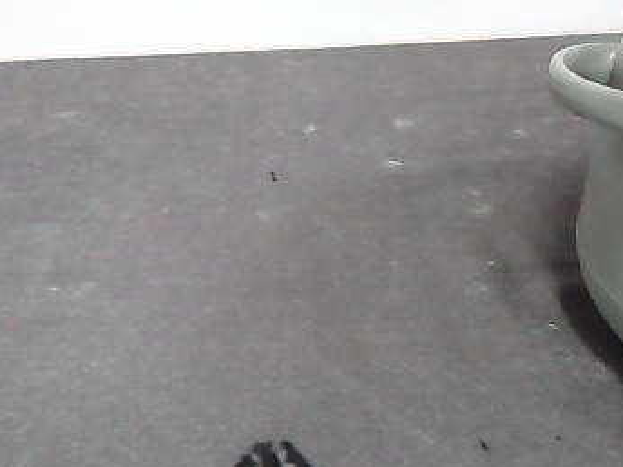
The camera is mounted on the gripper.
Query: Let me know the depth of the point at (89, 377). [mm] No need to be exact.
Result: 341 millimeters
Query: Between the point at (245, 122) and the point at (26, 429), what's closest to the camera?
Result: the point at (26, 429)
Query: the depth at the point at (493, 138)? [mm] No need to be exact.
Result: 572 millimeters
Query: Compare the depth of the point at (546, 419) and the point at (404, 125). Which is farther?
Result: the point at (404, 125)
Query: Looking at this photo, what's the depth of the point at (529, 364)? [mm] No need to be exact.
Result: 346 millimeters
